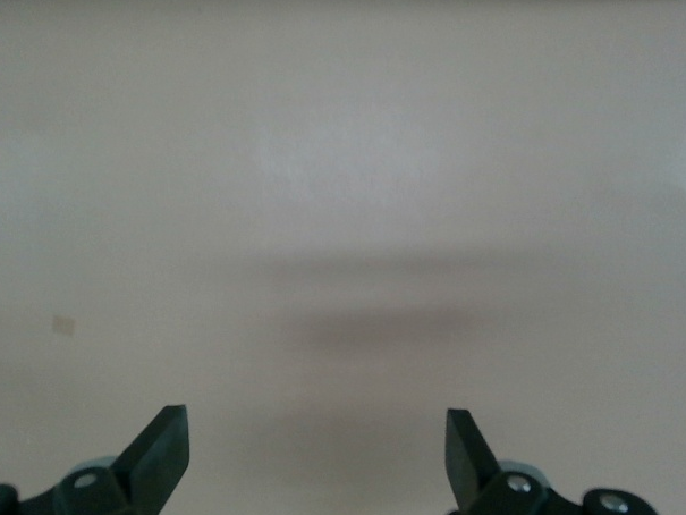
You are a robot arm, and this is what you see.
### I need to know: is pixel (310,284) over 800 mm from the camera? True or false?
false

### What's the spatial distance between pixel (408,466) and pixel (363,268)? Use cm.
28.4 cm

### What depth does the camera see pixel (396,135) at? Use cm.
56.5 cm

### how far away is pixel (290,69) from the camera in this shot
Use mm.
561 mm

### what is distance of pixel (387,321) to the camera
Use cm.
58.7 cm

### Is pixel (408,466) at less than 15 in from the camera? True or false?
false

